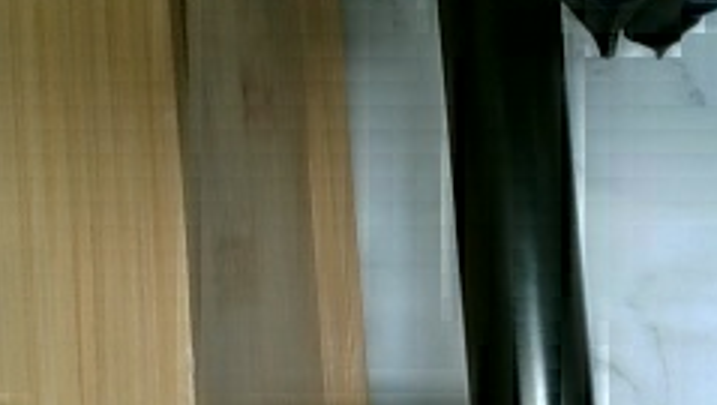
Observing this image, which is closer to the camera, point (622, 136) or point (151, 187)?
point (151, 187)

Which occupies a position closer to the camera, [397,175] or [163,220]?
[163,220]

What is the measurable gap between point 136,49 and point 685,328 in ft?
0.49

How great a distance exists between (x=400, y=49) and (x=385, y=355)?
2.98 inches

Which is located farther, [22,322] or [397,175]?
[397,175]

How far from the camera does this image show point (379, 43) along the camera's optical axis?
9.12 inches

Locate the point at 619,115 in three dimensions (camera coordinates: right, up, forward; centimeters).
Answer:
(6.3, 2.1, 21.8)

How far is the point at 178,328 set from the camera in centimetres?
11.4

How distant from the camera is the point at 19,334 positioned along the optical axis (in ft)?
0.38

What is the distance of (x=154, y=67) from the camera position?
11.8 centimetres

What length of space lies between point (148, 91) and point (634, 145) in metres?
0.14

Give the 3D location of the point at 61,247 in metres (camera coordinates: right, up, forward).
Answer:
(-0.036, -0.006, 0.117)

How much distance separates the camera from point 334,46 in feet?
0.75

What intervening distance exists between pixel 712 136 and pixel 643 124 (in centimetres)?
1.6

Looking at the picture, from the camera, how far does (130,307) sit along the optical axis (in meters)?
0.12

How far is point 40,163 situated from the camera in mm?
118

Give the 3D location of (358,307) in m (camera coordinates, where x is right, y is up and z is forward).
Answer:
(0.000, -0.026, 0.226)

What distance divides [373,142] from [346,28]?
0.097 feet

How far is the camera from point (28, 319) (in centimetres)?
11.7

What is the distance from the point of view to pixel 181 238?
0.12 meters
